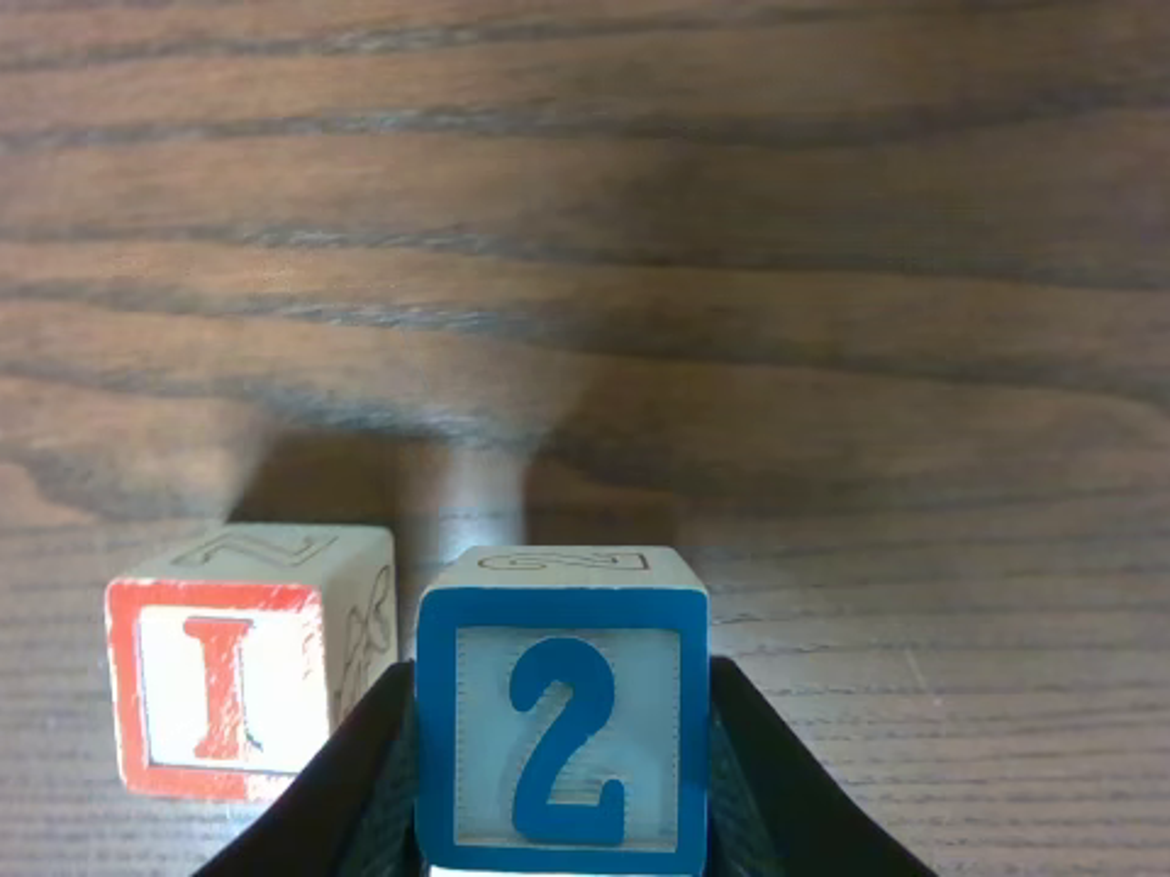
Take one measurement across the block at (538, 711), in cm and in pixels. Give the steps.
Real size ≈ 3.0 cm
Endpoints: (418, 711), (708, 711)
Size in pixels = 708 − 418 = 290 px
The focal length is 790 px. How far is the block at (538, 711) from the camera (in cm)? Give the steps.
Depth = focal length × real size ÷ size in pixels = 790 × 3.0 ÷ 290 = 8.2 cm
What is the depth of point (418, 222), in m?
0.121
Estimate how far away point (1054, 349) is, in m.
0.113
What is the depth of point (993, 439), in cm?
11.6
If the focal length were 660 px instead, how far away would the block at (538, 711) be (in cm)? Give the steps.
Depth = focal length × real size ÷ size in pixels = 660 × 3.0 ÷ 290 = 6.8 cm
